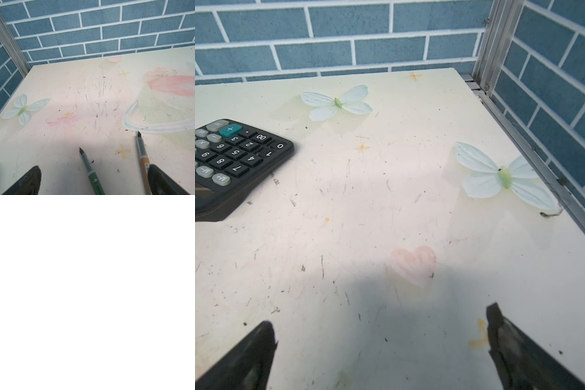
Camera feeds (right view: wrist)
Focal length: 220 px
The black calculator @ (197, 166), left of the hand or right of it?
left
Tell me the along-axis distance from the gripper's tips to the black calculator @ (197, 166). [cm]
14.2
